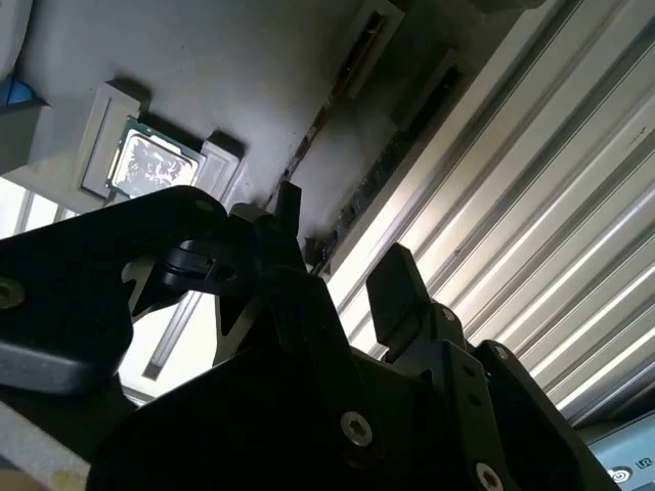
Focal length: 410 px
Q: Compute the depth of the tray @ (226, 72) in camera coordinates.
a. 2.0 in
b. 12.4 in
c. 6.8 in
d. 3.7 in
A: c
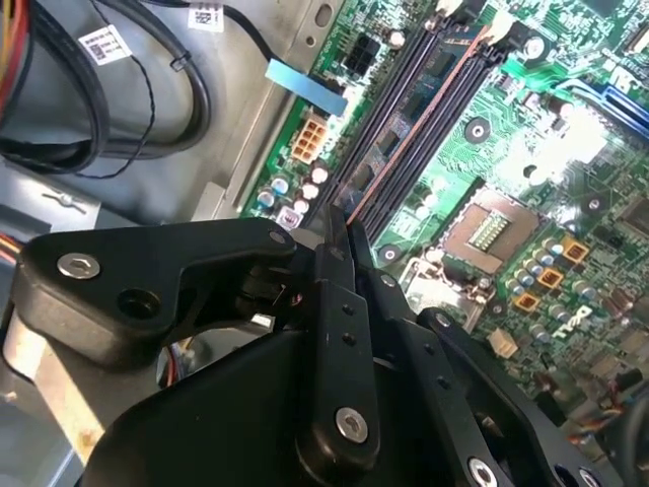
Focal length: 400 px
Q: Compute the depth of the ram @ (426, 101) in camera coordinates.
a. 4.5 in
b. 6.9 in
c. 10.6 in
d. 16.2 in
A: b
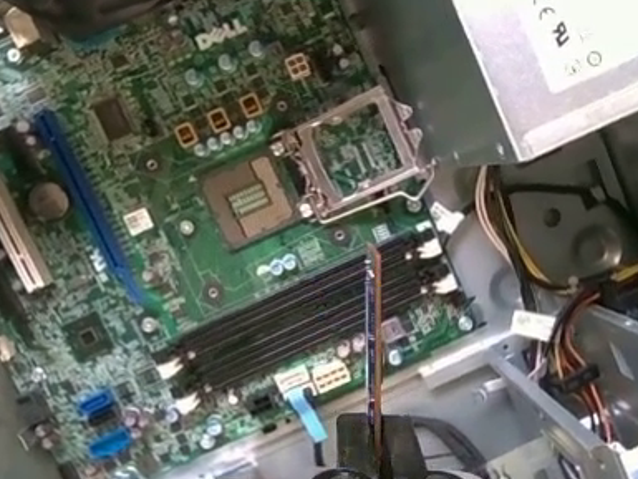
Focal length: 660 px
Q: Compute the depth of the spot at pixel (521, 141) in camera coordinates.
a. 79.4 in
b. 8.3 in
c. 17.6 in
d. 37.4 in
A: b
